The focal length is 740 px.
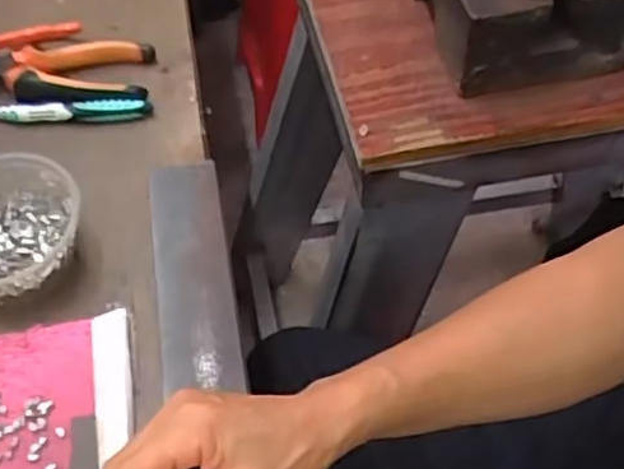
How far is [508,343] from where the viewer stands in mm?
418

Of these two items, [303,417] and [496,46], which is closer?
[303,417]

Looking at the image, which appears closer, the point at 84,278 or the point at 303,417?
the point at 303,417

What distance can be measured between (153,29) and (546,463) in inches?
18.64

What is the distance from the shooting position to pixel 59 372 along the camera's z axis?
0.43 m

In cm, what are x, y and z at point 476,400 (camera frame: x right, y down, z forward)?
(9.3, 9.5, 43.0)

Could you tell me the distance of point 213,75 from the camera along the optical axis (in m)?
1.70

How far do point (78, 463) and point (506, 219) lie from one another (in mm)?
1025

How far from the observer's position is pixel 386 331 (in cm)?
71.4

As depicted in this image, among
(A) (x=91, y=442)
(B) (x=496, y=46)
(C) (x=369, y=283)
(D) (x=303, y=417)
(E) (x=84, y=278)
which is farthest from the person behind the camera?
(C) (x=369, y=283)

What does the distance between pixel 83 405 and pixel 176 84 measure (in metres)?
0.29

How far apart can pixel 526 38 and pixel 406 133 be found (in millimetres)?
115

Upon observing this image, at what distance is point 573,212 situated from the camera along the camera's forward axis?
3.915 feet

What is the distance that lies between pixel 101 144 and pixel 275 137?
16.20 inches

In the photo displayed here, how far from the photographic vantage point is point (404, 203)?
2.115 feet

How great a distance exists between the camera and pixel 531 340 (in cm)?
41.9

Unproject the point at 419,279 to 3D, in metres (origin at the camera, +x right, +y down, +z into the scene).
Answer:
(0.098, 0.042, 0.697)

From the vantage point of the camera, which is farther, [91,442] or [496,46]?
[496,46]

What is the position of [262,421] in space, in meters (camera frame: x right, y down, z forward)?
(-0.024, 0.091, 0.361)

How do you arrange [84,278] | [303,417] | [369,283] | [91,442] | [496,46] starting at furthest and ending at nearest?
1. [369,283]
2. [496,46]
3. [84,278]
4. [91,442]
5. [303,417]

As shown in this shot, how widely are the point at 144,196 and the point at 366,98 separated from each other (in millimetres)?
216

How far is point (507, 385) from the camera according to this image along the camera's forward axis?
428mm

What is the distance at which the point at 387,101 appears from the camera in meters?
0.63
